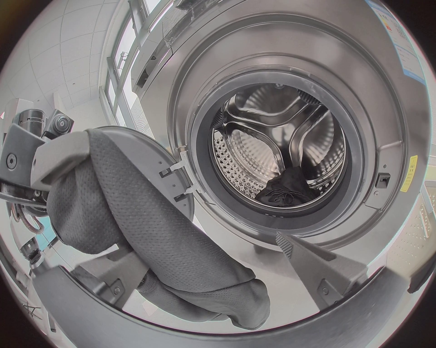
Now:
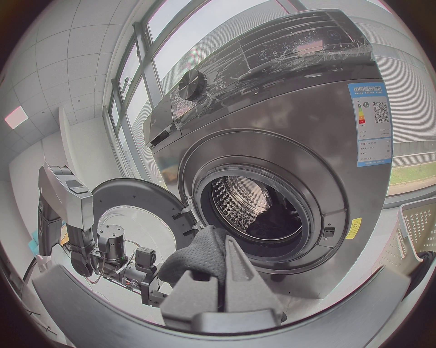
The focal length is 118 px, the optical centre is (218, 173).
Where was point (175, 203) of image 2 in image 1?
[164, 155]
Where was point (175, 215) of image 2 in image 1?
[164, 172]
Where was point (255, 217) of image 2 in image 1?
[263, 186]
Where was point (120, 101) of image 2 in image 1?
[116, 78]
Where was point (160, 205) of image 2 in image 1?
[143, 157]
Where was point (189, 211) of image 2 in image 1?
[182, 167]
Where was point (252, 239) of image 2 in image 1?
[263, 208]
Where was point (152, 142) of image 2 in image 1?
[138, 83]
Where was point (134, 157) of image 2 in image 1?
hidden
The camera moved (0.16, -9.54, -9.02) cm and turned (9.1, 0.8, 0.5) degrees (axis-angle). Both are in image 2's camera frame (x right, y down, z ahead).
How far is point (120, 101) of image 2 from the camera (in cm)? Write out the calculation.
In image 1: (116, 78)
Lens distortion: too large to triangulate
Depth ≈ 182.1 cm
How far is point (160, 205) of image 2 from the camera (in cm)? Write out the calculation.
In image 1: (143, 157)
Lens distortion: too large to triangulate
Depth ≈ 34.0 cm
